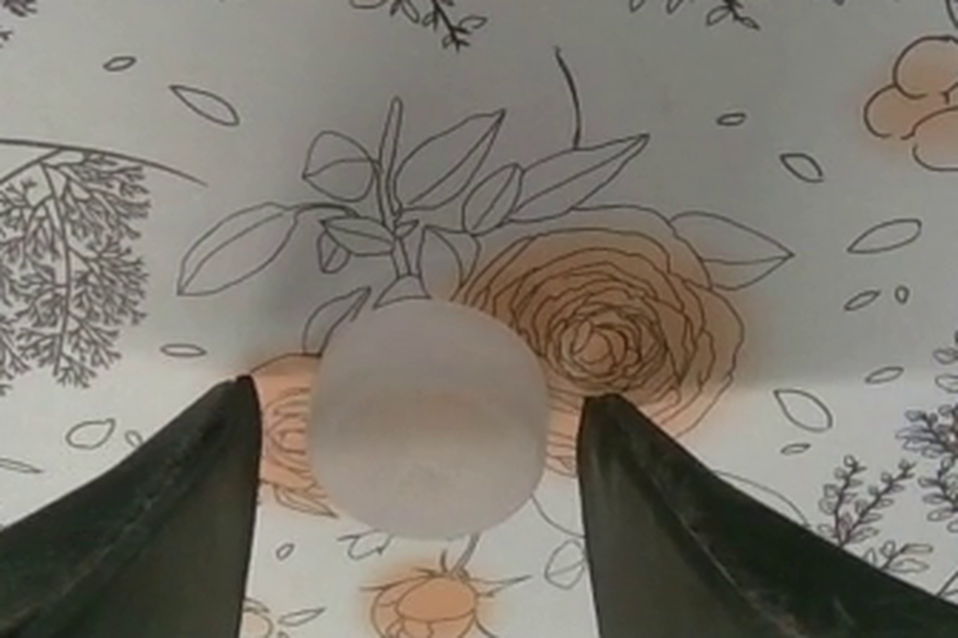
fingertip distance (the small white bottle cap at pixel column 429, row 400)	0.7 inches
